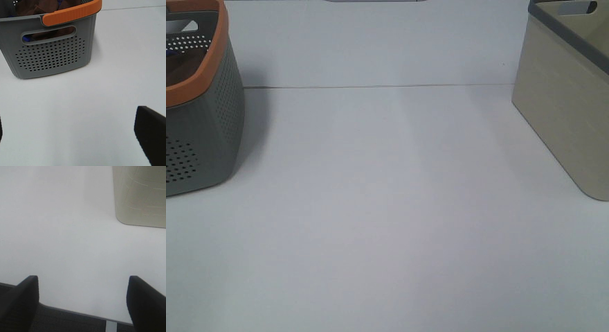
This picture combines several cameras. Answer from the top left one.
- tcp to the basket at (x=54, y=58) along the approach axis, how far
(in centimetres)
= 31.7
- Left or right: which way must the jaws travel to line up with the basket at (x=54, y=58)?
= left
